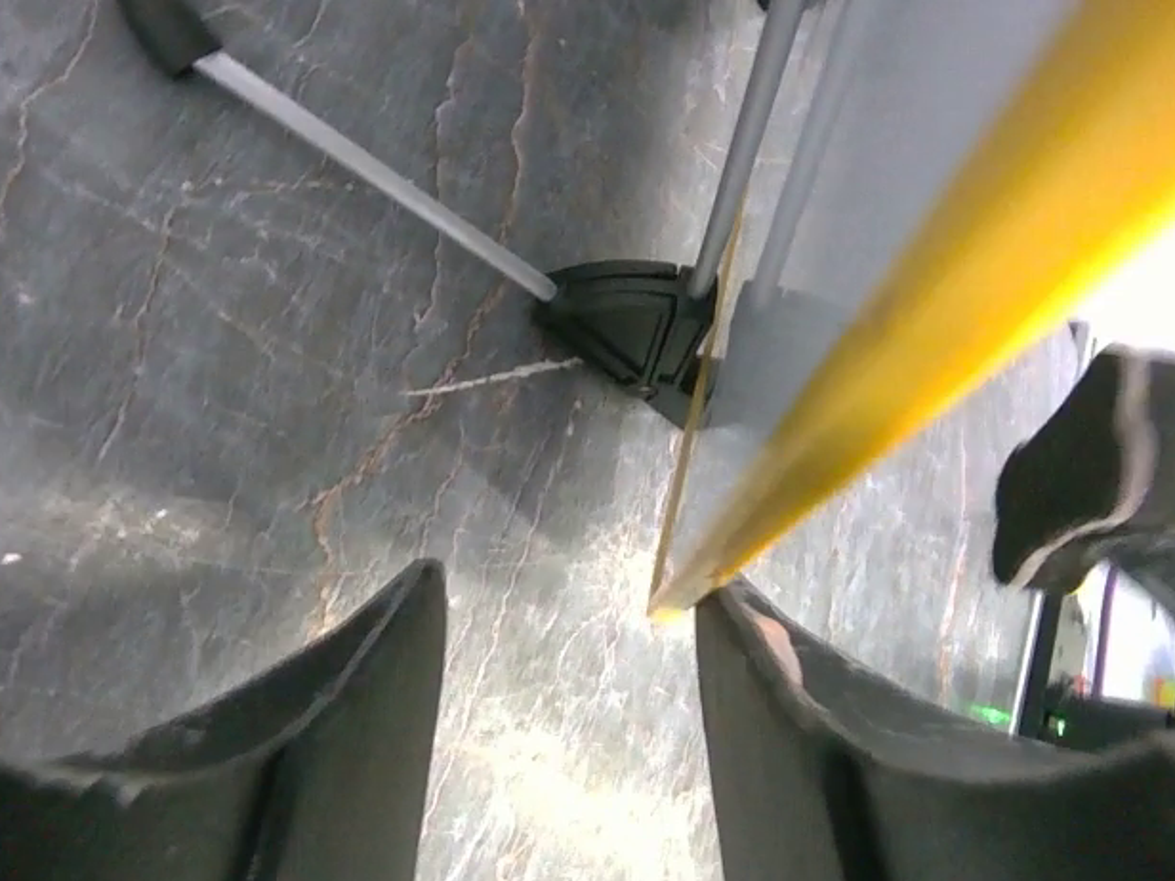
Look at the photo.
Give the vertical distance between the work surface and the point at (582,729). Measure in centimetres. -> 0.0 centimeters
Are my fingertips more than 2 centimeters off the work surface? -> Yes
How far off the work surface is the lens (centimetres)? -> 14.7 centimeters
